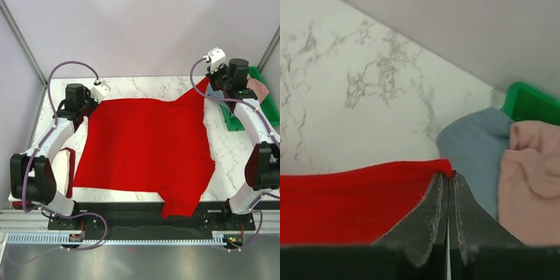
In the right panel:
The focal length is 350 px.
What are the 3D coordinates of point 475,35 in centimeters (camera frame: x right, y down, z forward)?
(7.2, -13.4, 44.5)

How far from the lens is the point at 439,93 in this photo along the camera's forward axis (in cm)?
48.5

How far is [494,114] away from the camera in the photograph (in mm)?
393

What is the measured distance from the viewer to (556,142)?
423mm

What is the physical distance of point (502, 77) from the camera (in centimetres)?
49.0

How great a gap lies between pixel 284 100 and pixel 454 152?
208 mm

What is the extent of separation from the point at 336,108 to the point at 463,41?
0.185m

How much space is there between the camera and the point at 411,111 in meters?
0.463

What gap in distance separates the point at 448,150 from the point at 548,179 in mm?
134

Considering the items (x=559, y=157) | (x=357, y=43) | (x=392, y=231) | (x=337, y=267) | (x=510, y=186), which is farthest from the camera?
(x=357, y=43)

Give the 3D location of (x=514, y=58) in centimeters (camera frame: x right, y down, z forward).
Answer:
(12.4, -10.6, 45.1)

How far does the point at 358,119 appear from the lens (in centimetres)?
44.0

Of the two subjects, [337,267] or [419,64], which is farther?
[419,64]

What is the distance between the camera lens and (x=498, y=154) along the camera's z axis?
1.251 ft

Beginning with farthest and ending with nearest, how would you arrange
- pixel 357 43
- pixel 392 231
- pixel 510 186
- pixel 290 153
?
pixel 357 43, pixel 290 153, pixel 510 186, pixel 392 231

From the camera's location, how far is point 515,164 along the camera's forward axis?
0.362 metres

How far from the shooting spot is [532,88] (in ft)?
1.493

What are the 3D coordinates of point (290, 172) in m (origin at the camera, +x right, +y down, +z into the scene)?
(-0.140, 0.035, 0.397)

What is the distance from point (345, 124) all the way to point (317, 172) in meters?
0.066

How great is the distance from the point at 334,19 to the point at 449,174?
39.6cm

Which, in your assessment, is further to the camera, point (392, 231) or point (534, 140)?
point (534, 140)

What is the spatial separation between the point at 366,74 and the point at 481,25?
0.524ft

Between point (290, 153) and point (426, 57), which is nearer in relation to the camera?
point (290, 153)
